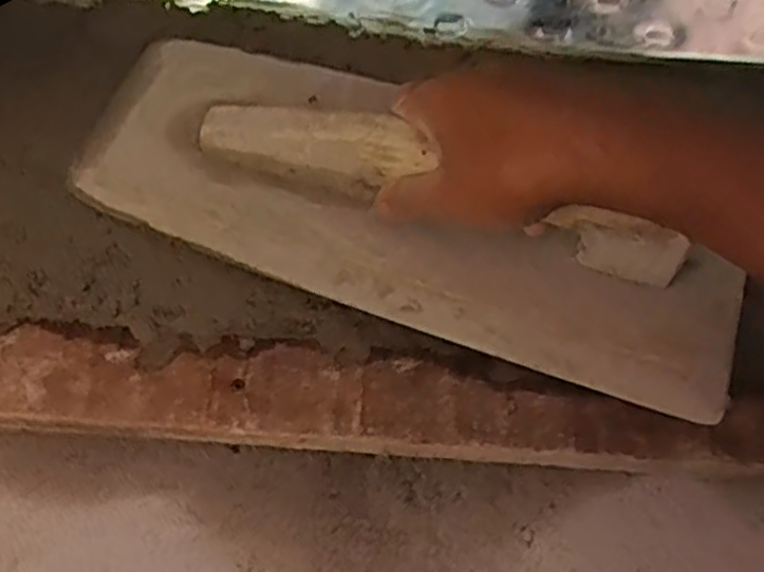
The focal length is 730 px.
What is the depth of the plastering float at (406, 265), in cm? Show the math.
Endpoints: (110, 98), (735, 333)
Physical size: about 36.2 cm
Apparent size = sqrt((735 - 110)^2 + (333 - 98)^2) = 668 px
Depth = focal length * physical size / apparent size = 730 * 36.2 / 668 = 39.6 cm
